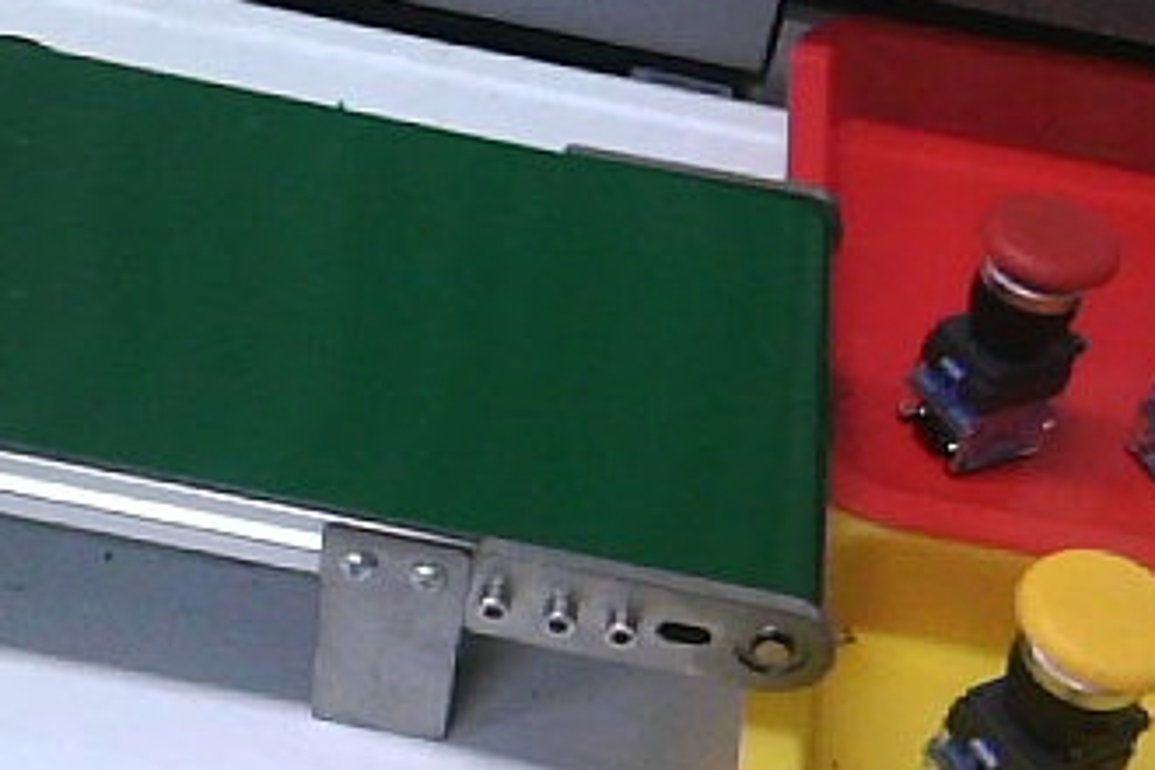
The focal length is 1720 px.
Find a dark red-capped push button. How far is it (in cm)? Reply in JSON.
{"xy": [1058, 246], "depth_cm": 45.8}
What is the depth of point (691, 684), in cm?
43.9
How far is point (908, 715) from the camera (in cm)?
43.9
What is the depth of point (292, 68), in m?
0.62
